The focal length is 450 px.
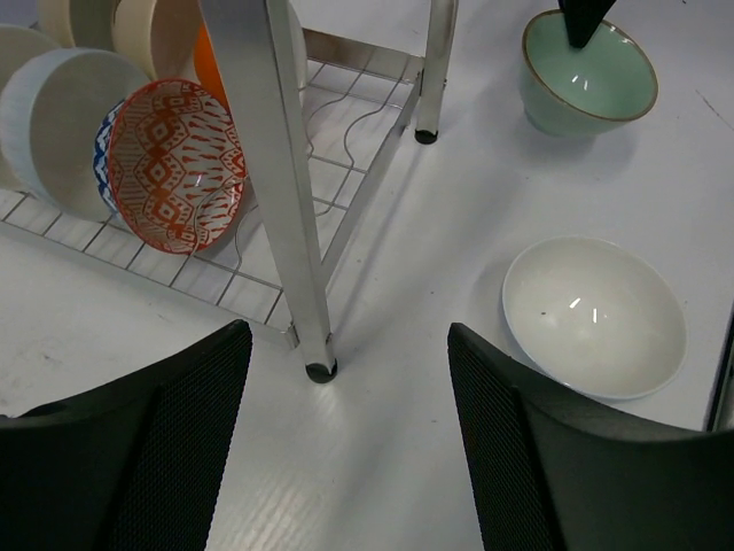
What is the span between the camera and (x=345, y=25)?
54.9 cm

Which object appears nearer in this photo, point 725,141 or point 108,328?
point 108,328

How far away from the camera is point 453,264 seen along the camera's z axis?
38.2cm

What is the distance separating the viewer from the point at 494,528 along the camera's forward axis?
0.099 metres

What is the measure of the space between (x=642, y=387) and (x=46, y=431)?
30.2 cm

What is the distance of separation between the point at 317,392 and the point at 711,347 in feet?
1.010

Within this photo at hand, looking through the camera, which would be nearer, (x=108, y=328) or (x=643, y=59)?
(x=108, y=328)

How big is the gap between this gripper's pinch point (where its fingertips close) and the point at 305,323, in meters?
0.110

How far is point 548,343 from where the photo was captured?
339mm

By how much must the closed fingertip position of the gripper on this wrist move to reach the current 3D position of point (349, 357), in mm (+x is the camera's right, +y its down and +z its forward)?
(-6, 42, 191)

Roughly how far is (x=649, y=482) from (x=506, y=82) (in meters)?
0.528

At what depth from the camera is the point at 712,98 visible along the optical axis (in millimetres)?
491

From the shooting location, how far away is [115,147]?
30.1 cm

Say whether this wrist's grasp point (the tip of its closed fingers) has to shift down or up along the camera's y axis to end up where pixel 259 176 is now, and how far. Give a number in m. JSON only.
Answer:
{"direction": "up", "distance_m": 0.053}

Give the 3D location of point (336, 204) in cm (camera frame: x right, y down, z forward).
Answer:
(-2.6, -6.7, 40.8)

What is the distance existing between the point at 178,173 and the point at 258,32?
275 mm

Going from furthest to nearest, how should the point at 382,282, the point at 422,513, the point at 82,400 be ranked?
the point at 382,282 > the point at 422,513 > the point at 82,400

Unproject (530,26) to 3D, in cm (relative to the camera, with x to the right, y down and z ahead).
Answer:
(13.7, -20.8, 36.7)

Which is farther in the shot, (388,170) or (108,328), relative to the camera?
(388,170)

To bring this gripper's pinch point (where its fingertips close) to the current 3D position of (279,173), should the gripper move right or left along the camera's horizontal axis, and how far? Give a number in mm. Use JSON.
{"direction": "left", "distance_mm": 23}

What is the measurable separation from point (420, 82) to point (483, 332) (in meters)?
0.235

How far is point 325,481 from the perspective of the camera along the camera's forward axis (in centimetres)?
29.7

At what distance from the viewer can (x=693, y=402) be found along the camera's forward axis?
0.325m

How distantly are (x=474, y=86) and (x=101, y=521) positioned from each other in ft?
1.706

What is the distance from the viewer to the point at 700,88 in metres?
0.499

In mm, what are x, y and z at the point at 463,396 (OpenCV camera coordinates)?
(29, 34, 130)

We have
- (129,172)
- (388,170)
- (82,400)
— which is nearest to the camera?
(82,400)
